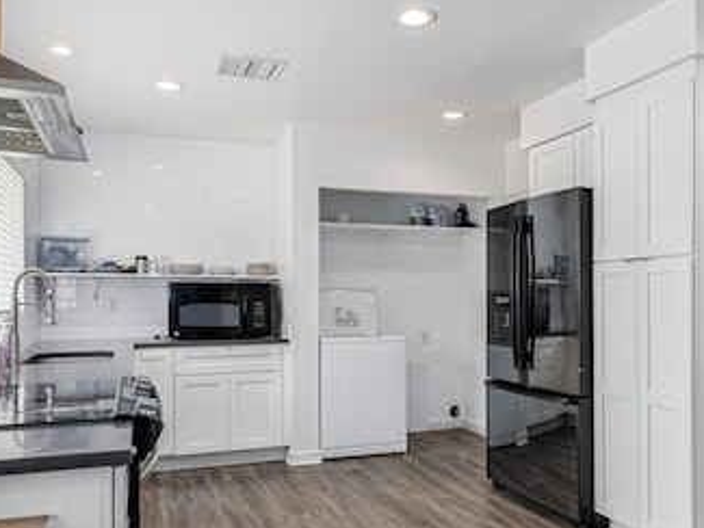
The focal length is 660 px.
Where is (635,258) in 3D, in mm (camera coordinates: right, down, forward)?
(1358, -22, 3113)

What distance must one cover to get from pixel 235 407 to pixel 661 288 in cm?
301

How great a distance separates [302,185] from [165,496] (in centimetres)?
233

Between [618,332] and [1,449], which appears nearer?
[1,449]

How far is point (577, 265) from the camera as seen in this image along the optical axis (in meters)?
3.38

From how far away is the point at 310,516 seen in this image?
360cm

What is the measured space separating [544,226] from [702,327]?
3.47 ft

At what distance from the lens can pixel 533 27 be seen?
3.19 meters

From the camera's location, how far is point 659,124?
2.99 m

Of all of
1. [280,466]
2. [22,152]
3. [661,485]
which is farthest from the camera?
[280,466]

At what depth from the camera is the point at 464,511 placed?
3.63 m

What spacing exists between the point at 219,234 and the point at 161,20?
240 cm

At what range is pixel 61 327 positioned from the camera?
492 cm

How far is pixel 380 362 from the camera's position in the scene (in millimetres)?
4960

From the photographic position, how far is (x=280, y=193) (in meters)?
5.22

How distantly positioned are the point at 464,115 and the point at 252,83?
1.55 m

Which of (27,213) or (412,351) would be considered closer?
(27,213)

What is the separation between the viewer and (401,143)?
17.0 ft

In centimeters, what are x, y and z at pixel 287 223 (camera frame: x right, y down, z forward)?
(-48, -29, 499)

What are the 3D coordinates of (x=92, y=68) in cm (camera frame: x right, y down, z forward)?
(-143, -107, 375)

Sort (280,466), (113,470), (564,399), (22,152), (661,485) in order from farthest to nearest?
(280,466)
(564,399)
(661,485)
(22,152)
(113,470)

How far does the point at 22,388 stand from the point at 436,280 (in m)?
3.97

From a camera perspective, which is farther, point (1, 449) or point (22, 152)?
point (22, 152)
